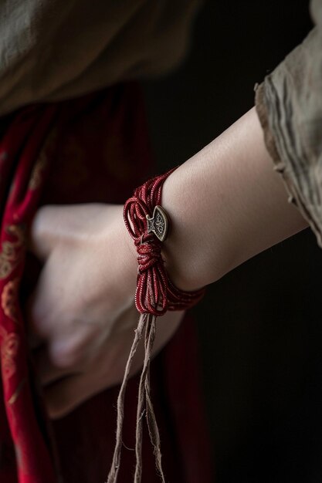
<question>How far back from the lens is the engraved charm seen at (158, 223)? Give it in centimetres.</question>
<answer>~45.2cm</answer>
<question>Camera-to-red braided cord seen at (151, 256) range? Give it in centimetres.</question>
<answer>~45.2cm</answer>
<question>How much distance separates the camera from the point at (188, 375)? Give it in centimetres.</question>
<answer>~62.6cm</answer>
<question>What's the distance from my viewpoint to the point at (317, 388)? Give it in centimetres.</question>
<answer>~64.4cm</answer>
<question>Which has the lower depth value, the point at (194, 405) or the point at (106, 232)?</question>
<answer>the point at (106, 232)</answer>
